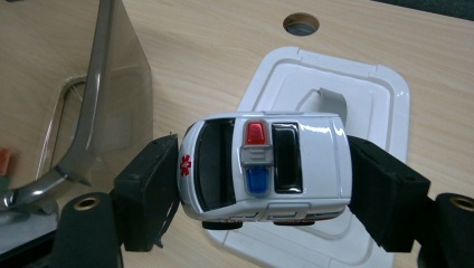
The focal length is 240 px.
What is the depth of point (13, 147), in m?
0.28
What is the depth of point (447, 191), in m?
0.22
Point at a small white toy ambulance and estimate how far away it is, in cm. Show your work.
Pixel: (265, 170)
Edges: (178, 174), (350, 164)
Span in the image = sqrt((350 - 178)^2 + (174 - 164)^2) = 172 px
Actual span: about 5.7 cm
Distance from the camera = focal length * actual span / span in the image = 240 * 5.7 / 172 = 8.0 cm
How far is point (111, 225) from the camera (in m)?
0.06
